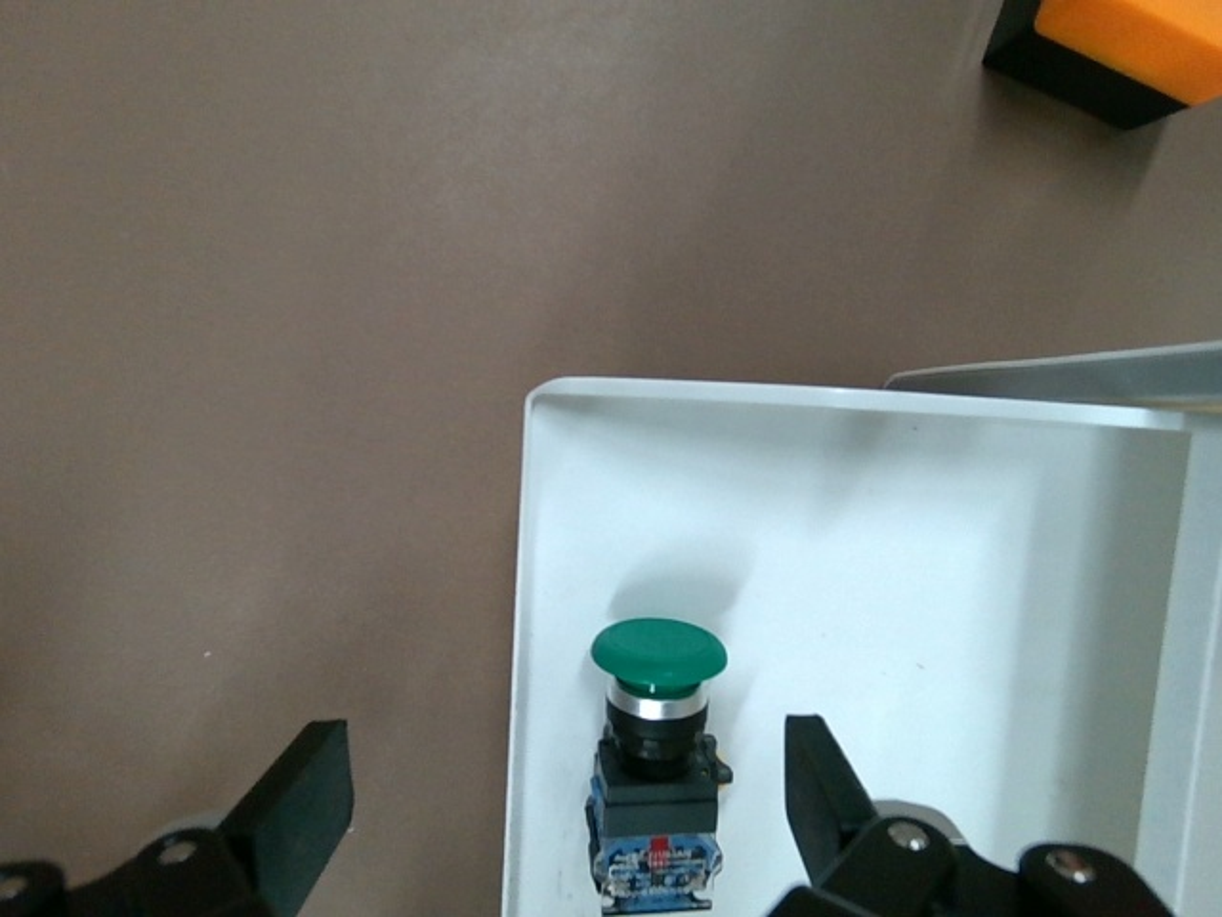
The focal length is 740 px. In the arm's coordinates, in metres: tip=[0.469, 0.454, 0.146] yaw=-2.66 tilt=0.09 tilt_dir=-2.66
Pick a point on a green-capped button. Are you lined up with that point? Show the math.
Green-capped button: at (659, 658)
Spot straight below the gripper: (556, 604)
Error right in the image: about 0.031 m
Error up in the image: about -0.008 m
Image right, in the arm's axes = (cos(yaw), sin(yaw)) = (cos(-2.66), sin(-2.66)) = (-0.886, -0.463)
Image up, in the arm's axes = (-sin(yaw), cos(yaw)) = (0.463, -0.886)
Move = error right * image right + error up * image up = 0.031 * (-0.886, -0.463) + (-0.008) * (0.463, -0.886) = (-0.031, -0.007) m
Target = tip + move = (0.469, 0.454) + (-0.031, -0.007) = (0.438, 0.447) m
Length of the move = sqrt((-0.031)^2 + (-0.007)^2) = 0.032 m
Lined up (within 0.02 m)? 0.032 >= 0.02, so no
